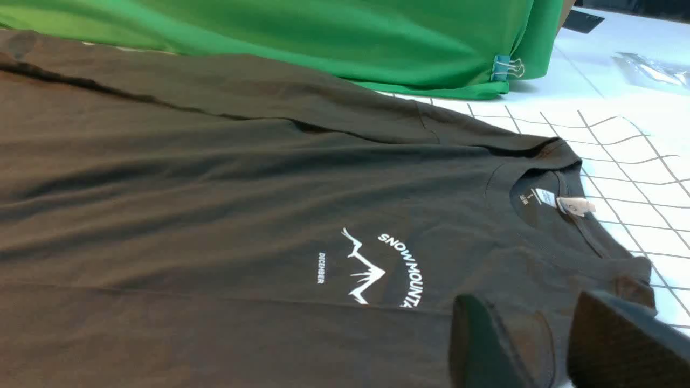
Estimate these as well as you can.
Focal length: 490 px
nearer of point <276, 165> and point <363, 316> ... point <363, 316>
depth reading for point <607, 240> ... 41.3 cm
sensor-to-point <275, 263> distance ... 34.3 cm
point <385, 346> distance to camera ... 29.5 cm
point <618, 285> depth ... 36.2 cm
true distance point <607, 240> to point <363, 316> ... 23.3 cm
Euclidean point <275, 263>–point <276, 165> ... 13.1 cm
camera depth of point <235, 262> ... 33.9 cm
